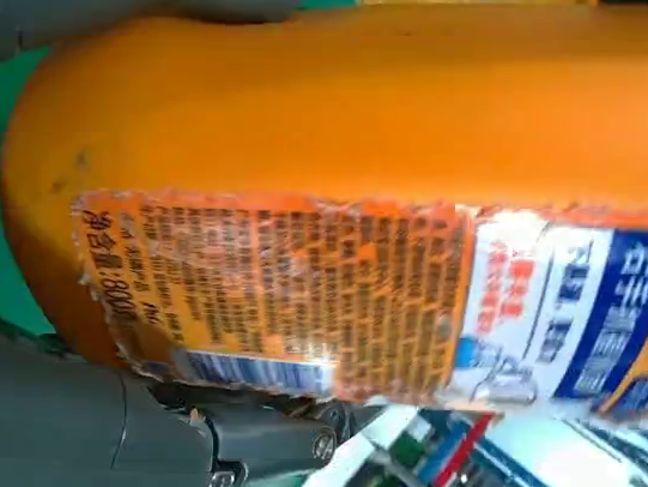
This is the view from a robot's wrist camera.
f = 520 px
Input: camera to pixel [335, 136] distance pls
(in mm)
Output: The depth is 89 millimetres.
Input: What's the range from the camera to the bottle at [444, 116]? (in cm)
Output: 8.8 centimetres, roughly.
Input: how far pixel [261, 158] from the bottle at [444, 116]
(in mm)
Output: Looks like 32 millimetres.
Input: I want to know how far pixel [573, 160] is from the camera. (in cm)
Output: 8.6 centimetres from the camera.
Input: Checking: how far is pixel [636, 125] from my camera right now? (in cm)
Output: The camera is 8.5 centimetres from pixel [636, 125].
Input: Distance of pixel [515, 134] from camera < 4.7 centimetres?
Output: No
